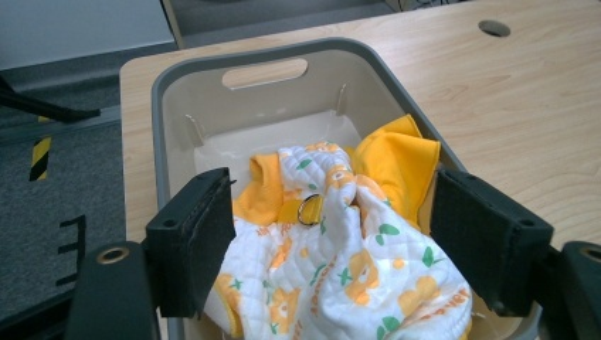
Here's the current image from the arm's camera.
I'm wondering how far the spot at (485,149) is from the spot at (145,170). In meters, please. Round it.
0.36m.
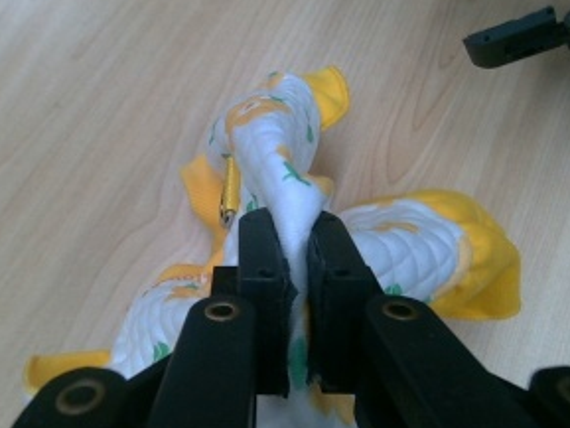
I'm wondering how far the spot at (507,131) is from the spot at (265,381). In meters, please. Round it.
0.25m.
